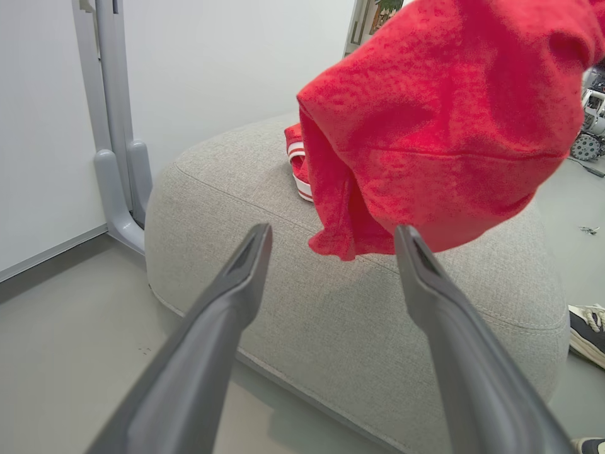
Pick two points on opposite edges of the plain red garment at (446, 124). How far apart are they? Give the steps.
True size ≈ 12.4 cm
Edge pixels: (304, 136), (581, 113)
Size in pixels = √((581 − 304)² + (136 − 113)²) = 278 px
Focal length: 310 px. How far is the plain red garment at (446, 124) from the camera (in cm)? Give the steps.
Depth = focal length × true size ÷ size in pixels = 310 × 12.4 ÷ 278 = 13.8 cm
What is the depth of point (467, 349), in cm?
6.5
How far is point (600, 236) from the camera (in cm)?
152.2
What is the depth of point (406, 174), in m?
0.152
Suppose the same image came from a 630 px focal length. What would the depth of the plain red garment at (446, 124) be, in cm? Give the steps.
Depth = focal length × true size ÷ size in pixels = 630 × 12.4 ÷ 278 = 28.1 cm
